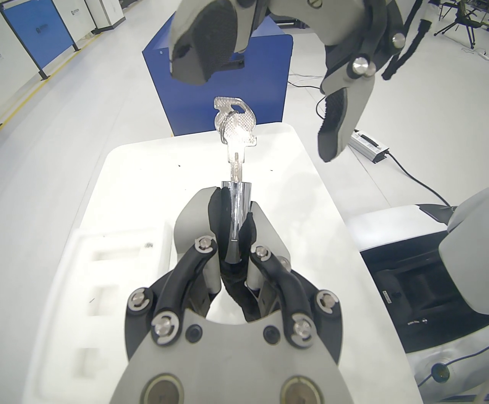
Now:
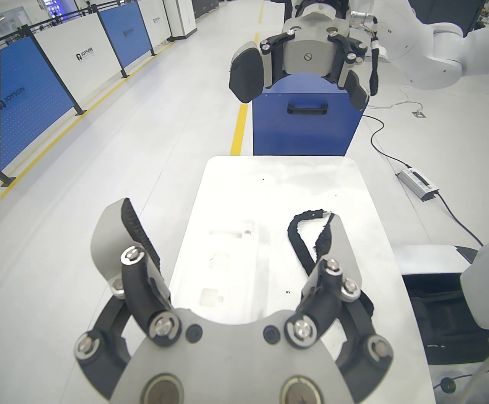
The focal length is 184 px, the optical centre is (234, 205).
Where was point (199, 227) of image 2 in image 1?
[80, 251]
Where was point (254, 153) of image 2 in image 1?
[174, 134]
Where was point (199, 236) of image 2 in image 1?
[79, 265]
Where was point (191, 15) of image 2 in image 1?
[117, 4]
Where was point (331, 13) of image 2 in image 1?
out of view
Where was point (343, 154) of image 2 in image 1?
[279, 120]
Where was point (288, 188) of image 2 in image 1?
[211, 171]
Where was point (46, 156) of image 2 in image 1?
out of view
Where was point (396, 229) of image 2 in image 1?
[353, 197]
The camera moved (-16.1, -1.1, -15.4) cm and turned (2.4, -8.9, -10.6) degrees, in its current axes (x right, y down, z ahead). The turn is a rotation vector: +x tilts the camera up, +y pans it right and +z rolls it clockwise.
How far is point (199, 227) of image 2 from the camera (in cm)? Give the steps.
Same point in image 1: (80, 251)
Lens distortion: too large to triangulate
Depth by eye ≈ 54.8 cm
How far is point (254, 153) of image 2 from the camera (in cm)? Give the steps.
Same point in image 1: (174, 134)
Lens distortion: small
Corrected for the turn = (174, 134) rotated by (-2.4, 8.9, 10.6) degrees = (217, 138)
Parallax in x = 217 - 254 = -37 px
Pixels from centre = 217 - 234 = -17 px
Depth = (focal length · move right - pixels from centre · move ahead) / parallax = (184 · (-16.1) - (-17) · (-15.4)) / (-37) = (-2962.4 - 261.8) / (-37) = -3224.2 / (-37) = 87.1 cm
